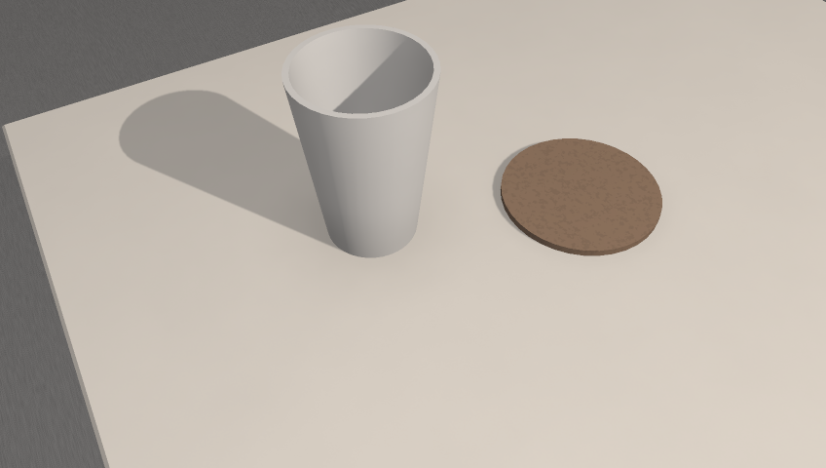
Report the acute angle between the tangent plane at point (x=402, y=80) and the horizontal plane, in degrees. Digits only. 84
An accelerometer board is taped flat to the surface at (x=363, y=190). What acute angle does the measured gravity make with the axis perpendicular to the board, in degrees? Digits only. 84
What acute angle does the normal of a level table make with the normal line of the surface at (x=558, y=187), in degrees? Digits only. 0
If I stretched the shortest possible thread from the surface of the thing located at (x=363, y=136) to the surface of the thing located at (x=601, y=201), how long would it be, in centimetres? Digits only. 4.8
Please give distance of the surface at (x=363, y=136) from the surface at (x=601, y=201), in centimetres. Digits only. 15.5
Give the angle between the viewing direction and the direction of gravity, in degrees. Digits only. 42
